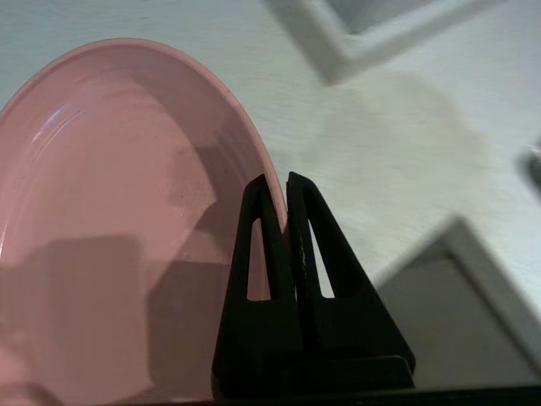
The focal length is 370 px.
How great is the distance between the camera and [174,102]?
177mm

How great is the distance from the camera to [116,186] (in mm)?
181

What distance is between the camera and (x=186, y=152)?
171 mm

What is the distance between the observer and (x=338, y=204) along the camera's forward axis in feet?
1.078

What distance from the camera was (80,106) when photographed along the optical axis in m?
0.193

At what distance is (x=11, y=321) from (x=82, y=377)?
5.7 cm

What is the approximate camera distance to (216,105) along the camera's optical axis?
164 millimetres

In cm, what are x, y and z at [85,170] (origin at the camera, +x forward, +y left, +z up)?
(18.8, 9.8, 1.7)

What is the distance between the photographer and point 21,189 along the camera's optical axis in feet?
0.649

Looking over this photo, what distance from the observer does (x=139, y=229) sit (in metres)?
0.171

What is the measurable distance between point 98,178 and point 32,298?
0.233 feet

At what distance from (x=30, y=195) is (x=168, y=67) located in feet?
0.349

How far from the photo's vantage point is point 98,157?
0.187 meters

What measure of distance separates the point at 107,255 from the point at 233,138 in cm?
8.4

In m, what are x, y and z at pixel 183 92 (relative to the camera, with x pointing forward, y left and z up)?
(0.173, 0.042, 0.053)

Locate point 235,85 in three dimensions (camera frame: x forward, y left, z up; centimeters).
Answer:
(34.3, 3.3, 10.9)

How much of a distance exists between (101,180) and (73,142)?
3.0 cm

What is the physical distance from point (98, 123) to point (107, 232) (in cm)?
5.9
